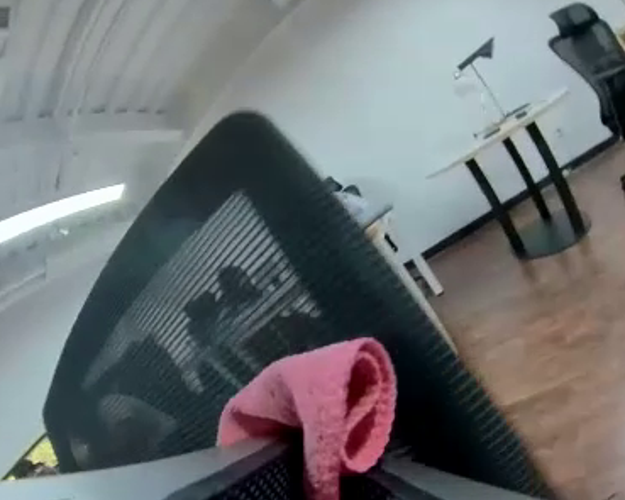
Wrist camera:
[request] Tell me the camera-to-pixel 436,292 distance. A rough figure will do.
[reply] 5 feet
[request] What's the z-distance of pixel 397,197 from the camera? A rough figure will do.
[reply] 7 feet
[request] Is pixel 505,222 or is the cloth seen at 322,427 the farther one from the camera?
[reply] Pixel 505,222
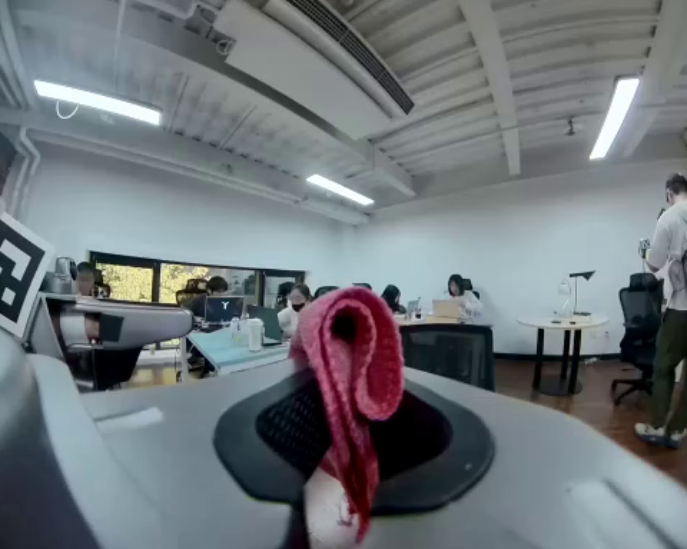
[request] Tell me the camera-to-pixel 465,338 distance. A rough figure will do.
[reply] 3 feet
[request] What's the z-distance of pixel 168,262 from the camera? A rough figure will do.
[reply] 8 feet
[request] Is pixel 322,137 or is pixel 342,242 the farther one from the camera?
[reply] Pixel 342,242
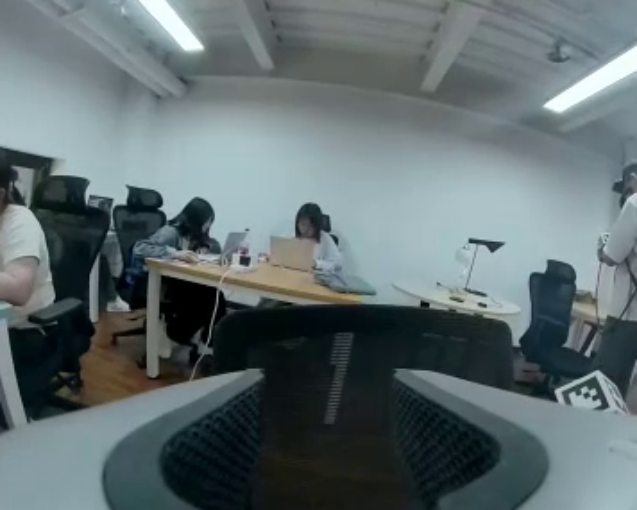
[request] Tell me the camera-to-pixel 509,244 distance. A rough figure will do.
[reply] 8 feet
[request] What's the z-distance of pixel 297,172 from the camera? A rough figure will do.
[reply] 9 feet
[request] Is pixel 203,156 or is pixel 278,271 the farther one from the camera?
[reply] Pixel 203,156
